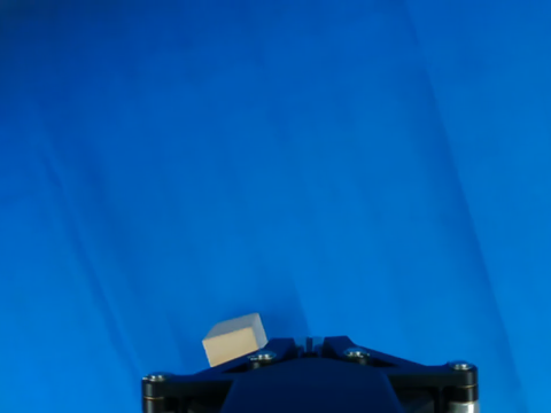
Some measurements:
please estimate depth for the spot at pixel 487,143
Options: 309 millimeters | 218 millimeters
309 millimeters
Say the depth of the spot at pixel 454,184.
Options: 1316 millimeters | 315 millimeters | 643 millimeters
315 millimeters
Tell me the distance between the camera and the spot at pixel 188,20.
Options: 482 millimeters | 321 millimeters
321 millimeters
The spot at pixel 130,24 is how far from the camera?
Options: 1314 millimeters | 826 millimeters | 326 millimeters | 519 millimeters
326 millimeters
Range to the spot at pixel 454,339?
Options: 614 millimeters | 327 millimeters
327 millimeters
From where this photo was taken, how far away is the spot at pixel 413,220?
Options: 565 millimeters | 103 millimeters | 182 millimeters | 320 millimeters
320 millimeters
